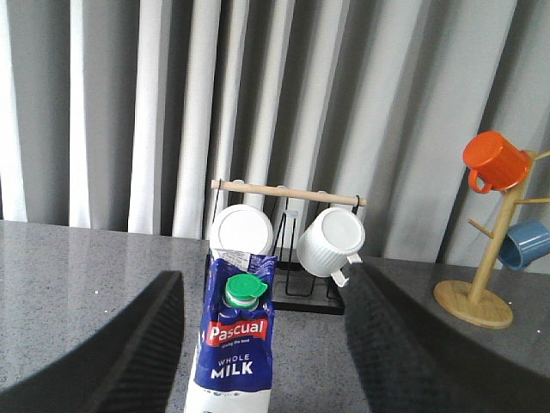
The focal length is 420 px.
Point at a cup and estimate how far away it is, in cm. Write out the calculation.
Location: (493, 159)
Endpoints: (490, 131), (503, 189)
Span in the image = sqrt((503 - 490)^2 + (189 - 131)^2) = 59 px
Physical span: about 9.5 cm
Distance from the camera = focal length * physical span / span in the image = 420 * 9.5 / 59 = 67.6 cm
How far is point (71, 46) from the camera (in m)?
0.69
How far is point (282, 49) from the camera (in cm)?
71.8
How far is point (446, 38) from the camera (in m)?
0.75
